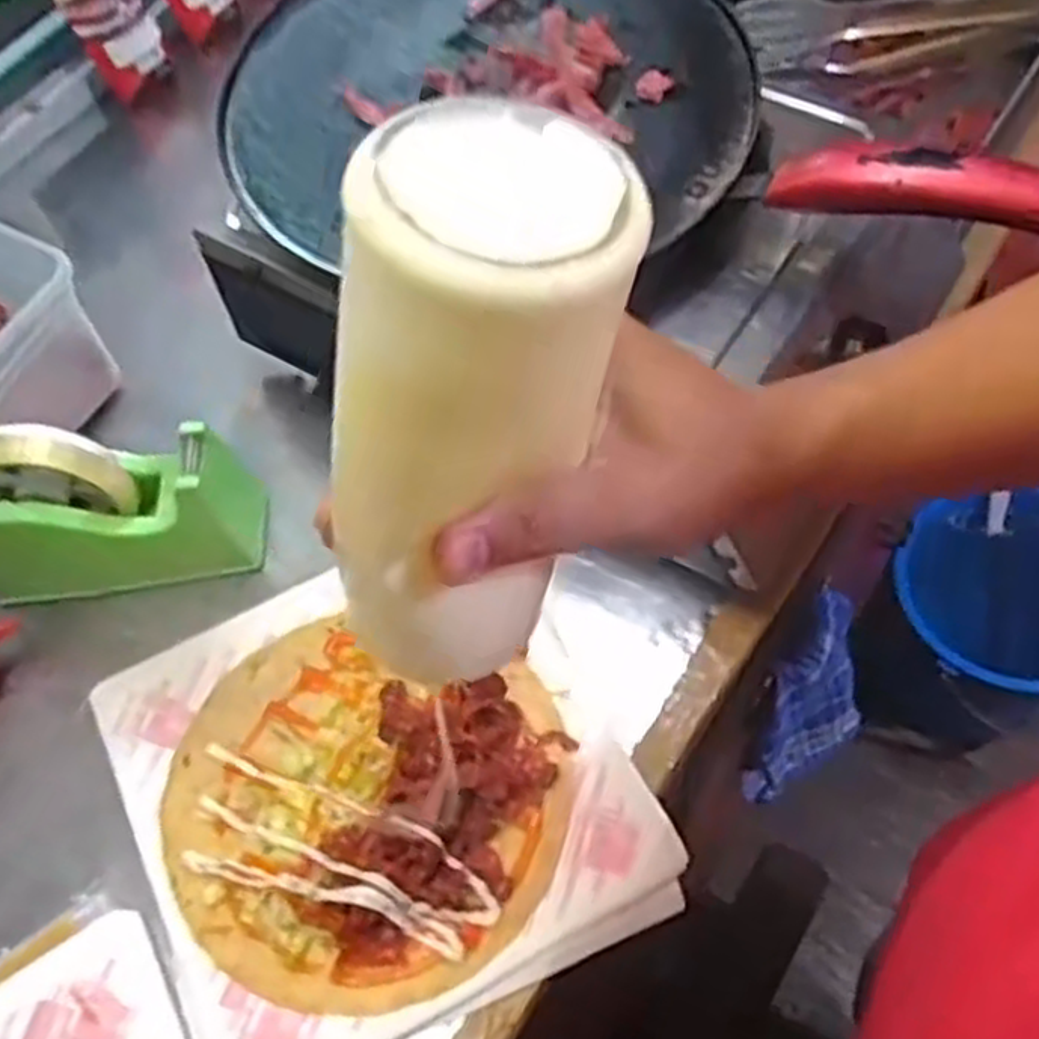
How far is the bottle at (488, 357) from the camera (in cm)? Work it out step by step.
Edge pixels: (503, 100), (473, 680)
Actual size ≈ 16.1 cm
Apparent size = √((503 − 473)² + (680 − 100)²) = 581 px
Focal length ≈ 1040 px
Depth = focal length × actual size / apparent size = 1040 × 16.1 / 581 = 28.8 cm
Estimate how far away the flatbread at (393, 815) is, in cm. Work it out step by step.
Edge pixels: (159, 815), (571, 815)
Actual size ≈ 21.3 cm
Apparent size = 571 − 159 = 412 px
Depth = focal length × actual size / apparent size = 1040 × 21.3 / 412 = 53.8 cm
